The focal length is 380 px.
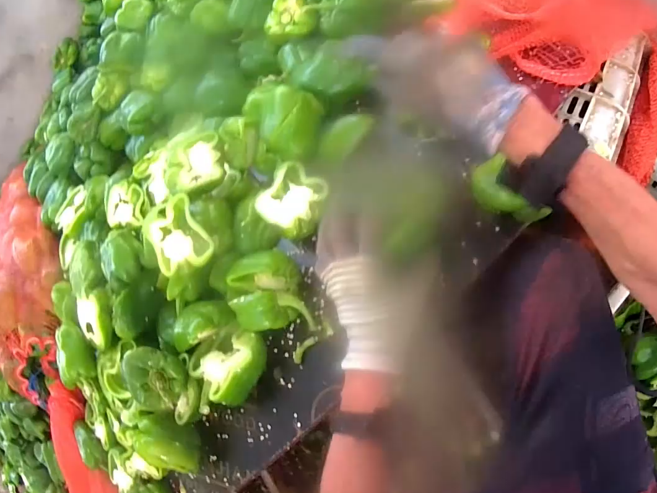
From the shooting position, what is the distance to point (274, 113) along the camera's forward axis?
17.38 inches

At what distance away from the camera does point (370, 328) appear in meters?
0.357

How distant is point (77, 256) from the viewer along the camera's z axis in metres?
0.541

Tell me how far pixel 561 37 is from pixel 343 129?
0.332m

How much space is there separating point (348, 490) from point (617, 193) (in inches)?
12.51

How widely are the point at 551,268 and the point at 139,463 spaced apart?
63.4cm

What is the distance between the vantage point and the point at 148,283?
49.1 cm

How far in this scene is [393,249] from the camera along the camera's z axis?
38.0 centimetres

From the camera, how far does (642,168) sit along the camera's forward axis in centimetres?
36.1

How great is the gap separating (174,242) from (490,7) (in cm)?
48.0

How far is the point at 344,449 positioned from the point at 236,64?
0.624 meters

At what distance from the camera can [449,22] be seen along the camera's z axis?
1.298ft

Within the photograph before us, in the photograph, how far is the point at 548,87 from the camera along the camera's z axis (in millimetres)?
398

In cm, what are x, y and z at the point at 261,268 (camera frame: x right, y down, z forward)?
(-7.4, 2.3, 41.2)

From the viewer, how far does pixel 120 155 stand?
72.1cm

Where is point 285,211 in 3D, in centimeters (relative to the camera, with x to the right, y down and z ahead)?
(-5.1, -4.1, 44.7)

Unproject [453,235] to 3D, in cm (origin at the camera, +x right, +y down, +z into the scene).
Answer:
(12.6, -1.1, 37.0)

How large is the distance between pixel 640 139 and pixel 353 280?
1.355 feet
